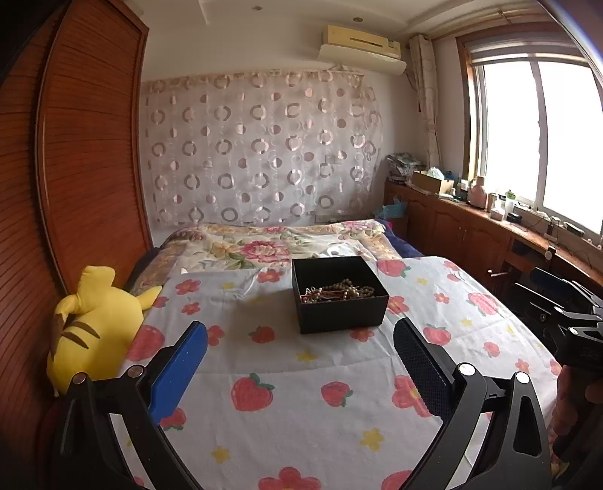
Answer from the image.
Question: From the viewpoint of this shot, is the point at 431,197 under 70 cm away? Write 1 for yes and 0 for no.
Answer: 0

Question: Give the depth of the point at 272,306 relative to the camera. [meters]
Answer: 0.375

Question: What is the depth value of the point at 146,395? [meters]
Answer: 0.055

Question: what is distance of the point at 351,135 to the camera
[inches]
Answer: 77.1

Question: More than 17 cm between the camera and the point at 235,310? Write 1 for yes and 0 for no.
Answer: 1

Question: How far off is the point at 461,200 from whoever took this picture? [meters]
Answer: 1.519

